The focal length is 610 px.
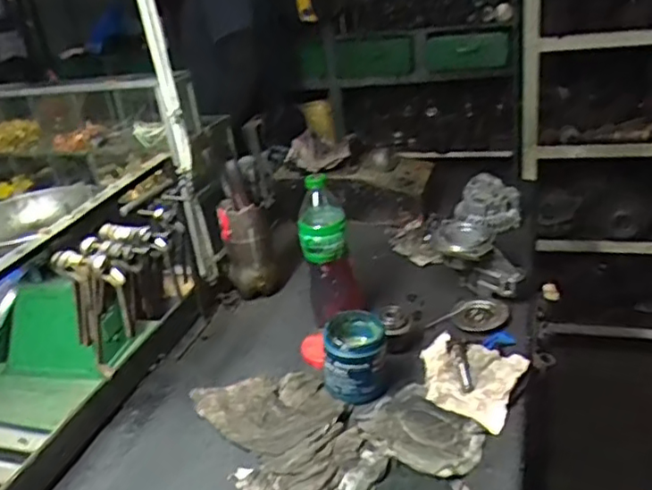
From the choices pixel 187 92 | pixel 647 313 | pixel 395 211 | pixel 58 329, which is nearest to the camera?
pixel 58 329

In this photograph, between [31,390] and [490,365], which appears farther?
[31,390]

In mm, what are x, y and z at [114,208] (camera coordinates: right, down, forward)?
(-299, -51, 867)

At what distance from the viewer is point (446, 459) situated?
0.79 meters

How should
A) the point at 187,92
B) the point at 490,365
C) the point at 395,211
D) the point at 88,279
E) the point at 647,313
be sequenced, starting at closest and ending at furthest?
the point at 88,279, the point at 490,365, the point at 187,92, the point at 395,211, the point at 647,313

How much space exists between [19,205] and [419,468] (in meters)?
0.86

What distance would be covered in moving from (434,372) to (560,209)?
54.06 inches

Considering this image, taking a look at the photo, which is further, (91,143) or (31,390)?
(91,143)

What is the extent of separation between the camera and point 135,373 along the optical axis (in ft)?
3.32

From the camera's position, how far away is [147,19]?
0.93m

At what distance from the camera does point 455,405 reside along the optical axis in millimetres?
876

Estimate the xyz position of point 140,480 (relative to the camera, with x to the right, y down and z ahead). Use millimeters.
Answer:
(-249, 317, 826)

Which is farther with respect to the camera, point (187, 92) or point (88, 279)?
point (187, 92)

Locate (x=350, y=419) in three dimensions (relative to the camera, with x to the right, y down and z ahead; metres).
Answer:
(0.035, 0.246, 0.865)

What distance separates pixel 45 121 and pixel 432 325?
1035 millimetres

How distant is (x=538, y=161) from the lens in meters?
2.08

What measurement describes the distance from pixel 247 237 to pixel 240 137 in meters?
0.53

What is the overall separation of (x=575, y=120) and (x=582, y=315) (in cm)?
76.4

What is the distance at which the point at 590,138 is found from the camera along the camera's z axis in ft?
6.93

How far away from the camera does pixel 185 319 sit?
1119mm

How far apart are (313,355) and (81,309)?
14.74 inches

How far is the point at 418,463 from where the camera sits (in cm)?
78.3

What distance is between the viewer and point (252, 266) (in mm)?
1175
